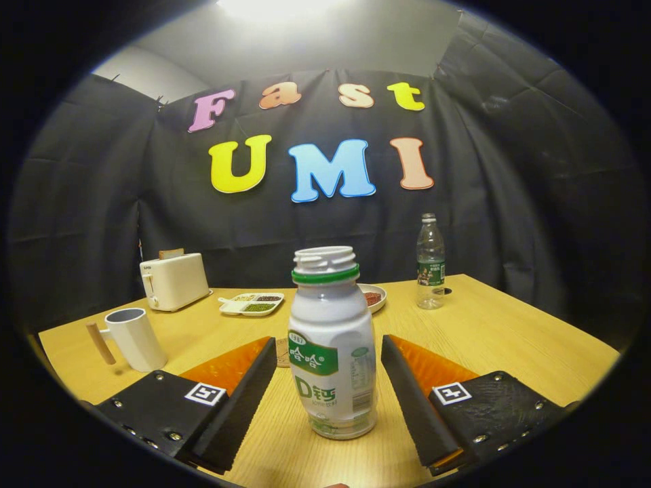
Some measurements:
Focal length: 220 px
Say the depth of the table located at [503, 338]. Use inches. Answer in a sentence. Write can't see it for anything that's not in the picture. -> That's 9.2 in.
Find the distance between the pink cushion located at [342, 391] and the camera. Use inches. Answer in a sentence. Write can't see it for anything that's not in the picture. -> can't see it
